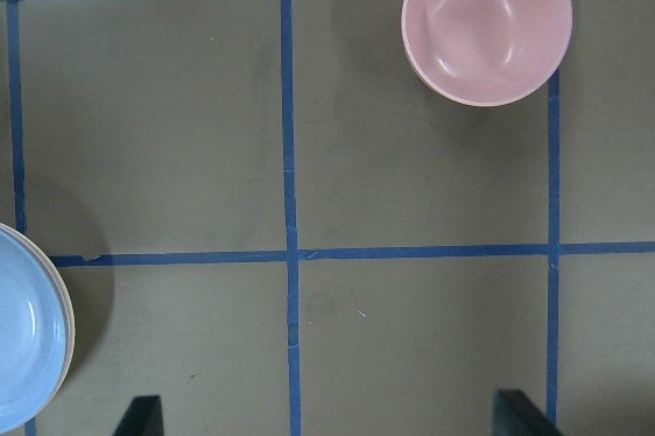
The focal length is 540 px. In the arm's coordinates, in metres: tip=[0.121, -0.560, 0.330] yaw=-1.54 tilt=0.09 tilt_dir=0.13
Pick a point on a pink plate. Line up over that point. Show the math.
Pink plate: at (487, 6)
Where the gripper would land: (303, 273)
Error right in the image ≈ 0.164 m
Error up in the image ≈ 0.232 m
Image right, in the arm's axes = (cos(yaw), sin(yaw)) = (cos(-1.54), sin(-1.54)) = (0.031, -1.000)
Image up, in the arm's axes = (-sin(yaw), cos(yaw)) = (1.000, 0.031)
Move = error right * image right + error up * image up = 0.164 * (0.031, -1.000) + 0.232 * (1.000, 0.031) = (0.237, -0.157) m
Goal = tip + move = (0.121, -0.560) + (0.237, -0.157) = (0.358, -0.717) m
Distance to move = sqrt(0.237^2 + (-0.157)^2) = 0.284 m
Already lined up (within 0.02 m)? 0.284 >= 0.02, so no
